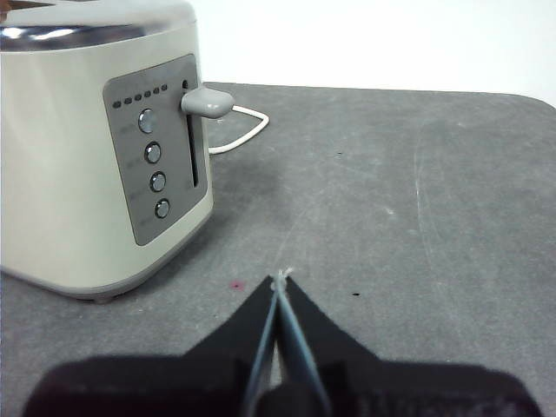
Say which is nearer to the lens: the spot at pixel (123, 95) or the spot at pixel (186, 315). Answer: The spot at pixel (123, 95)
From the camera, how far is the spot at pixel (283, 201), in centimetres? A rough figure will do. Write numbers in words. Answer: Forty centimetres
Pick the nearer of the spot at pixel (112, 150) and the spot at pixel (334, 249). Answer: The spot at pixel (112, 150)
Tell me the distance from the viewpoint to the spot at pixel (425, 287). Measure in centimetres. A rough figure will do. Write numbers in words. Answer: Thirty centimetres
